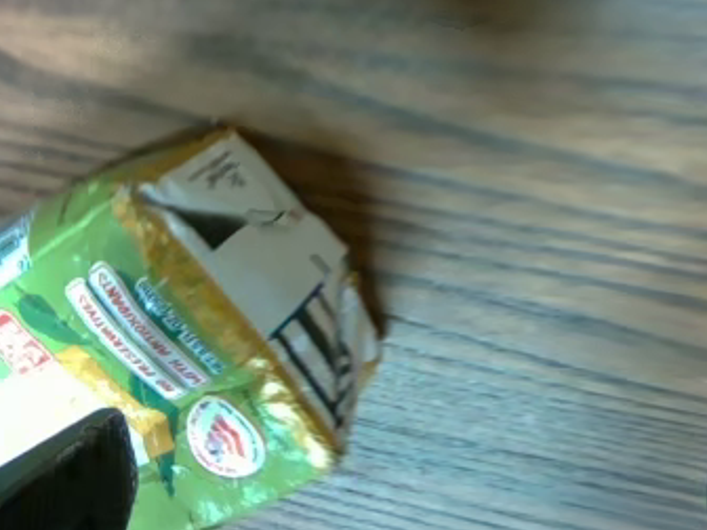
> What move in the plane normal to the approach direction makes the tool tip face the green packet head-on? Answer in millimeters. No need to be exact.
Left 39 millimetres / up 16 millimetres.
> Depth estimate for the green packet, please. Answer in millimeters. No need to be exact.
100 millimetres.
